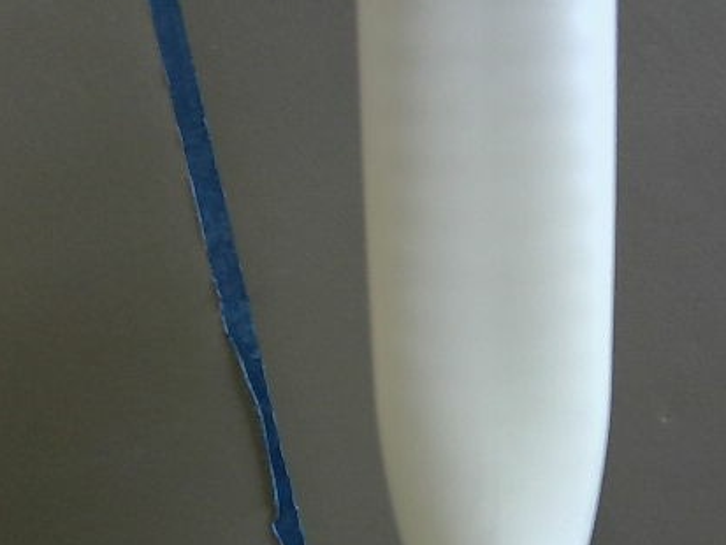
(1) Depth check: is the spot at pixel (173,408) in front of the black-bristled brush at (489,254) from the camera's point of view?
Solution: No.
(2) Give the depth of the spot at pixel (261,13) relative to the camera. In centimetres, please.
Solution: It's about 25.4 cm away.
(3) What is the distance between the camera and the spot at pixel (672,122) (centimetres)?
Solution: It's 23.0 cm away.
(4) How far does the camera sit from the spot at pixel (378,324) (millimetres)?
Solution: Depth: 117 mm.
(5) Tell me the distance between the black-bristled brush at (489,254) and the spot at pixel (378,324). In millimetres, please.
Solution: Estimated: 20 mm.
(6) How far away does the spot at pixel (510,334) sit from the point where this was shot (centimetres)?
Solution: The spot at pixel (510,334) sits about 10.7 cm away.
